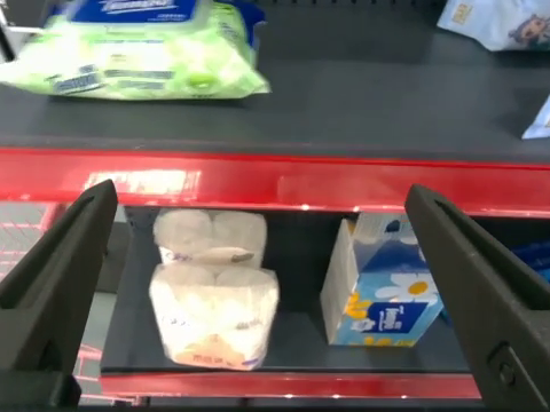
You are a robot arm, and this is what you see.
Question: To bring the blue-and-white box seen at <379, 296> to the middle of the view, should the image content be dragged left or right?
Answer: left

Question: If a robot told to pick up whichever of the cartoon-printed pack seen at <512, 24> or the white pack seen at <214, 301> is on the left grabbed the wrong one, which did it grab?
Answer: the cartoon-printed pack

Question: With 12 o'clock as straight ahead, which is closer to the direction of the cartoon-printed pack seen at <512, 24> for a viewer in front of the camera looking back at it: 9 o'clock or 3 o'clock?
Answer: 9 o'clock

